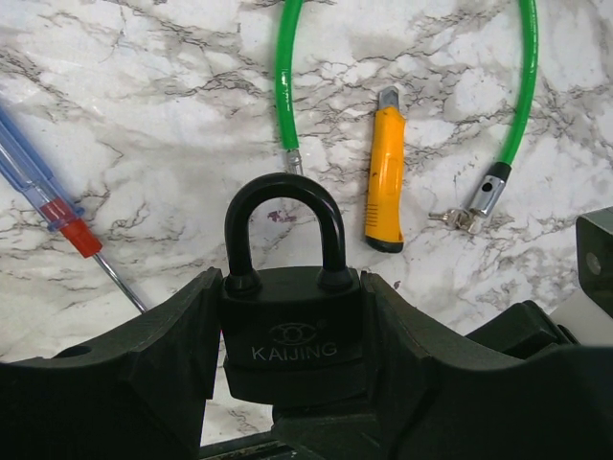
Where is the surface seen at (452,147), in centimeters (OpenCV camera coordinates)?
(14.1, -8.6, 36.8)

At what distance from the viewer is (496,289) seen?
0.45 meters

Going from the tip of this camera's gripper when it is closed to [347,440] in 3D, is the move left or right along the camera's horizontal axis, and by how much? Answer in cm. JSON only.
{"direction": "right", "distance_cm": 2.3}

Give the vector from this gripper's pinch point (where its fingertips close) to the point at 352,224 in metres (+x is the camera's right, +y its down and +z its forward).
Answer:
(0.046, -0.028, 0.192)

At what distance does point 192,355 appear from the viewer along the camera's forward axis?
101 millimetres

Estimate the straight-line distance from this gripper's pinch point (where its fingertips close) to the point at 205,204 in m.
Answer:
0.16

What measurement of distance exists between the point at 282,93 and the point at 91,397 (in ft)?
0.84

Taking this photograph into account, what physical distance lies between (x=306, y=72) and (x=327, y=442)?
0.826 feet

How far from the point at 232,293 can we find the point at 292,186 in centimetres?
4.4

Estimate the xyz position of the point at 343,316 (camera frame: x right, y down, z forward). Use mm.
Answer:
(12, 29, 133)

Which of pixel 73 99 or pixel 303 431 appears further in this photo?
pixel 73 99

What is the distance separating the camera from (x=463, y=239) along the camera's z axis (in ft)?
1.33

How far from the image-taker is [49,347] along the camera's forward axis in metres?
0.26

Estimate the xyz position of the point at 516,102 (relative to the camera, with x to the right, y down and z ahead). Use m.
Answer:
(0.217, -0.139, 0.389)

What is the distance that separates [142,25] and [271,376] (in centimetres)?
23.2

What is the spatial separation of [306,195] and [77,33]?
0.672ft

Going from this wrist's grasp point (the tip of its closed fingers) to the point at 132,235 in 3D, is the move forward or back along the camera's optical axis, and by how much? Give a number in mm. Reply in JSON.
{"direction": "forward", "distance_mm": 117}

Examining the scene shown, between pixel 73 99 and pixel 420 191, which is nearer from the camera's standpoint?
pixel 73 99

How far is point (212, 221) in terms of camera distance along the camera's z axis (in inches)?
11.32

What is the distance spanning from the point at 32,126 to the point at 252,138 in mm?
139

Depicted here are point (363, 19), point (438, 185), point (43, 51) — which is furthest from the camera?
point (438, 185)

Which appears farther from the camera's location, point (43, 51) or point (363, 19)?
point (363, 19)

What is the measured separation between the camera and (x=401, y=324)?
0.298 feet

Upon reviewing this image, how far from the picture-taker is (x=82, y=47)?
22.9 centimetres

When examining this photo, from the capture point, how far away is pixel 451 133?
364 mm

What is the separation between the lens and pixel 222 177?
0.930 feet

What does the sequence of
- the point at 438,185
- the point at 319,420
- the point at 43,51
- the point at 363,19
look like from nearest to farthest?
the point at 319,420
the point at 43,51
the point at 363,19
the point at 438,185
